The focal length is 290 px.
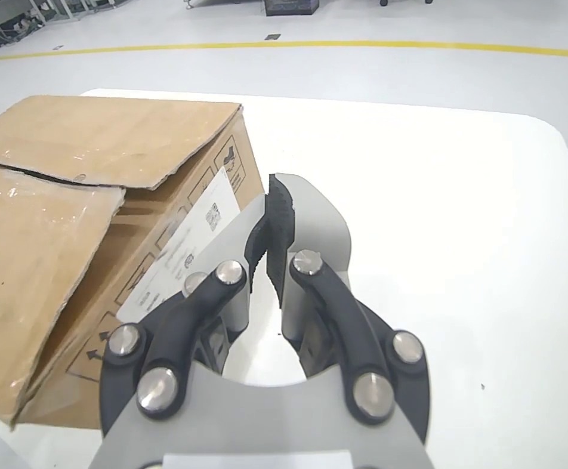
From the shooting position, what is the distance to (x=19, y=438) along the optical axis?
26.1 centimetres

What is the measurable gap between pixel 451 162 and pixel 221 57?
2.19 m

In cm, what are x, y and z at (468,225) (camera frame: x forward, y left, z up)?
(31.8, -20.5, 1.0)

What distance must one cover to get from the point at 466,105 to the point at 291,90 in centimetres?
95.1

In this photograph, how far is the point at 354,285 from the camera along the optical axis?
301mm

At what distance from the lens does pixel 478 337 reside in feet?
0.85

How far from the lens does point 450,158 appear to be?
374 millimetres

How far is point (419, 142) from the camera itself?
398 millimetres

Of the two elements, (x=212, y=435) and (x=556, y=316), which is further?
(x=556, y=316)

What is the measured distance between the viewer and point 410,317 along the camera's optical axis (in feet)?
0.91

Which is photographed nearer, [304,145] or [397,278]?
[397,278]

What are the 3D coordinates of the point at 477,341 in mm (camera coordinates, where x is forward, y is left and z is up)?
(257, -168, -93)

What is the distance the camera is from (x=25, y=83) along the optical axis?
90.38 inches

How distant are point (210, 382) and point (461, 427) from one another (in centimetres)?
25.0

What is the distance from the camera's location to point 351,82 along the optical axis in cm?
159.7

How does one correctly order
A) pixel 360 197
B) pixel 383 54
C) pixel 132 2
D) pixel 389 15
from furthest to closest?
pixel 132 2, pixel 389 15, pixel 383 54, pixel 360 197

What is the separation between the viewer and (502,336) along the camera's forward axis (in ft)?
0.84

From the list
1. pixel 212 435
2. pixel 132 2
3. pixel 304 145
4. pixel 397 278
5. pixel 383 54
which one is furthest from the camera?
pixel 132 2

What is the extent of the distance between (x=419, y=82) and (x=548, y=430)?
5.754 ft

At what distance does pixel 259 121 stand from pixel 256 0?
10.279 feet

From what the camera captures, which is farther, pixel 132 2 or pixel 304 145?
pixel 132 2

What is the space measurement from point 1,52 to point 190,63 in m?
3.28

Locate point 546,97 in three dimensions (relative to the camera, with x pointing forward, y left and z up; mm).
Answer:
(1331, -1354, 689)
